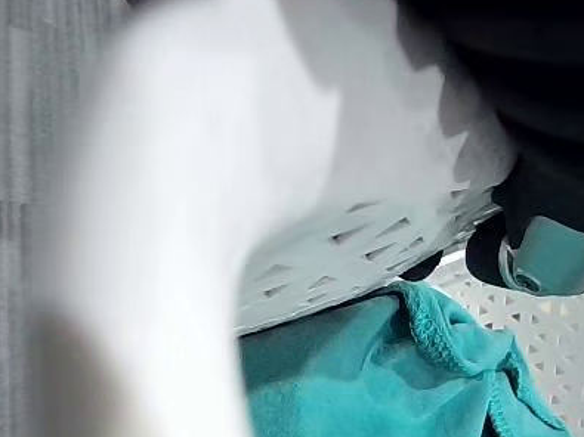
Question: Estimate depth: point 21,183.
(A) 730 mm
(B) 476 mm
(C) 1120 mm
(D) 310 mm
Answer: (A)

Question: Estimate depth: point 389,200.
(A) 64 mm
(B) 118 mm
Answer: (A)

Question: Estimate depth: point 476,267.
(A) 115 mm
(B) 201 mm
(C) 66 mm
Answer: (A)

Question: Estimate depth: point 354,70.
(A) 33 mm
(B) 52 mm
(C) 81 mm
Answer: (B)

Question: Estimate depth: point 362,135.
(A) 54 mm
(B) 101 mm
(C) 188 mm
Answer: (A)

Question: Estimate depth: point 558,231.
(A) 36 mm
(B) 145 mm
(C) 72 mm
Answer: (C)

